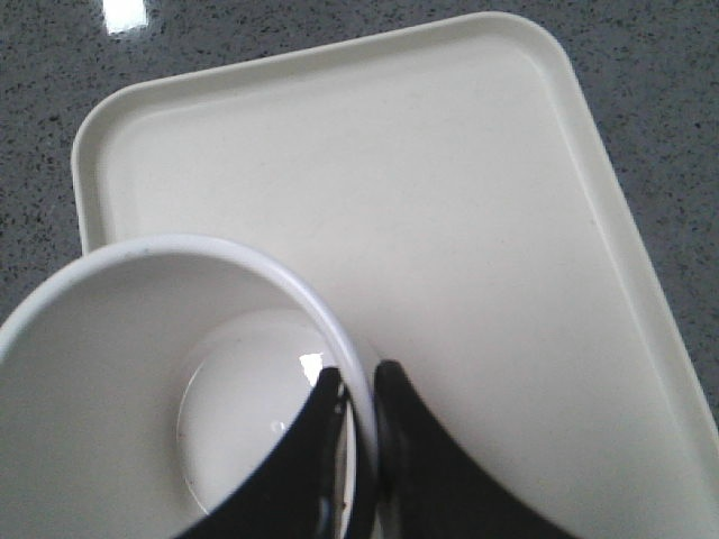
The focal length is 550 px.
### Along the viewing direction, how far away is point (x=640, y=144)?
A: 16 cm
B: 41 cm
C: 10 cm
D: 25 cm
D

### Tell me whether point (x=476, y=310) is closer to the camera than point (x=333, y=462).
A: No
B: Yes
A

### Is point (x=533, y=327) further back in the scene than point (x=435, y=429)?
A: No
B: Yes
B

